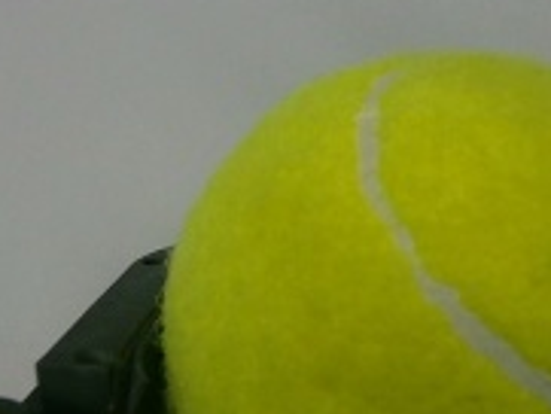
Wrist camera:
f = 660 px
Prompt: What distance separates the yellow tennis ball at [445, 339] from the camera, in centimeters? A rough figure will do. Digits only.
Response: 5

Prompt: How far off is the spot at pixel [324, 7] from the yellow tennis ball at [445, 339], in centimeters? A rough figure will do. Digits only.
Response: 12

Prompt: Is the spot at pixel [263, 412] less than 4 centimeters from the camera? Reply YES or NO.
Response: NO

